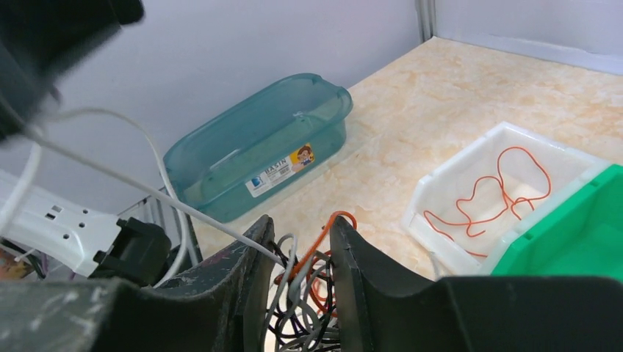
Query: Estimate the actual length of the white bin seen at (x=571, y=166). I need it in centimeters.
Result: 18.5 cm
